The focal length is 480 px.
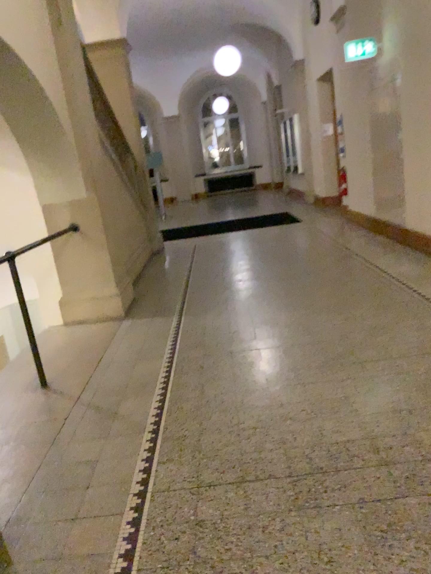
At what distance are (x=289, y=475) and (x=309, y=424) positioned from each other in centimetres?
40

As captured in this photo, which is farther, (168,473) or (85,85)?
(85,85)

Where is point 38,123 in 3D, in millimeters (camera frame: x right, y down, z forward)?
(-1466, -1310, 3963)

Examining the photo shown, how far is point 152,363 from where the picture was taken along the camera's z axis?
11.2ft

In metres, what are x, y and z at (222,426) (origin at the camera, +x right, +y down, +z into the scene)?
(0.04, 0.76, 2.48)

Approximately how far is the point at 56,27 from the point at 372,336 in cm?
353

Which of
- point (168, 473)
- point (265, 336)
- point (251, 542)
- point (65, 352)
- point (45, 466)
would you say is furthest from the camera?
point (65, 352)

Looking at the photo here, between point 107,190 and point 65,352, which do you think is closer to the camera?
point 65,352

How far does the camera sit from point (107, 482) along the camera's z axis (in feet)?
7.04

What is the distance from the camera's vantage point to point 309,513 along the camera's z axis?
5.89 ft

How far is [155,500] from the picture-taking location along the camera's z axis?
1.99 m

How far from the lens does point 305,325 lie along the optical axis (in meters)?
3.68

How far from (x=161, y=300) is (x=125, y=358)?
140 cm

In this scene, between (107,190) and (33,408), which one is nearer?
(33,408)

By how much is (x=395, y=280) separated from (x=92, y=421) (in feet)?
10.1

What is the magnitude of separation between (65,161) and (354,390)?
10.2ft

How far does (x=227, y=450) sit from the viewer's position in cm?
226

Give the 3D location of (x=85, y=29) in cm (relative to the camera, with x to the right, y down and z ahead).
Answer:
(-134, -261, 494)

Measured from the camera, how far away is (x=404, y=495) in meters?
1.82

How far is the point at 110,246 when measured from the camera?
4.54 m

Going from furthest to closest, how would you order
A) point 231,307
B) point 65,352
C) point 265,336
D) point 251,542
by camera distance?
1. point 231,307
2. point 65,352
3. point 265,336
4. point 251,542

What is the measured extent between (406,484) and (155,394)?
1.54 meters

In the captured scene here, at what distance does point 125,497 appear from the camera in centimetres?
203
